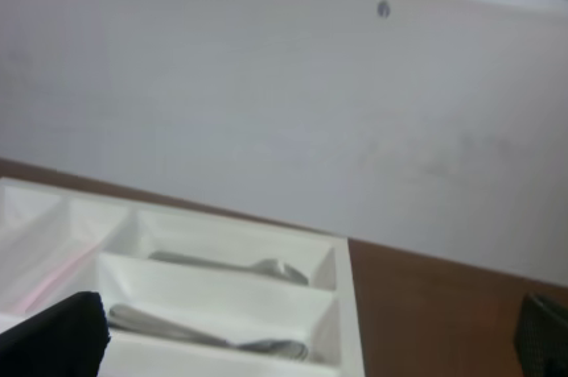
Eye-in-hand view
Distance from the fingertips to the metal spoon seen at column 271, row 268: 435 mm.
